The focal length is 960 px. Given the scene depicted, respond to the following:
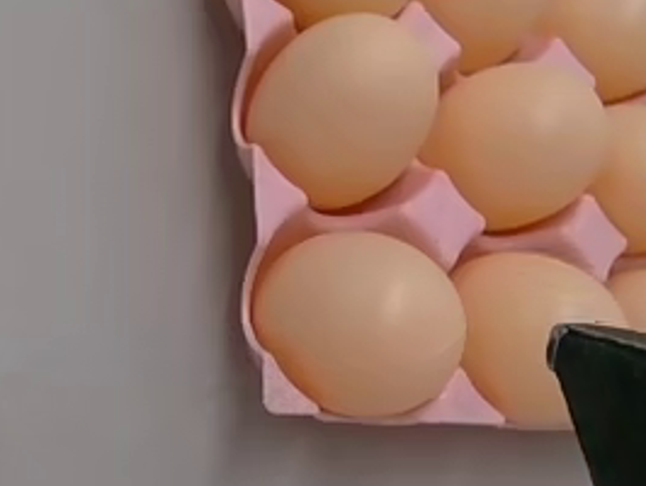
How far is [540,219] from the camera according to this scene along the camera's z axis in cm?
23.8

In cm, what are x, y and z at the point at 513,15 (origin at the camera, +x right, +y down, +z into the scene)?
(4.7, -5.6, 25.0)

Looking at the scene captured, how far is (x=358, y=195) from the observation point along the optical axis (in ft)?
0.694

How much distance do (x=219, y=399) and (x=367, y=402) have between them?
0.034 metres

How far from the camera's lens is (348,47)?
0.679 ft

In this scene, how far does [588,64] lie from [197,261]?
0.407ft

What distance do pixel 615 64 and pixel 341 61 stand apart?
0.099 metres

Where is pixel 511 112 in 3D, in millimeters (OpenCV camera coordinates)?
(42, -30, 229)

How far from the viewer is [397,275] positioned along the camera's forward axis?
0.632 feet

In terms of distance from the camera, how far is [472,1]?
0.809 ft

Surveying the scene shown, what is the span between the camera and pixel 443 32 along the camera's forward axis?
239mm

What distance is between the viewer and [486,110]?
9.05 inches

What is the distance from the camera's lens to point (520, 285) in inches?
8.42

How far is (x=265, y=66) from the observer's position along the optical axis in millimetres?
217

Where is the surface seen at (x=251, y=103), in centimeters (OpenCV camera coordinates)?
(-1.6, -3.1, 21.3)
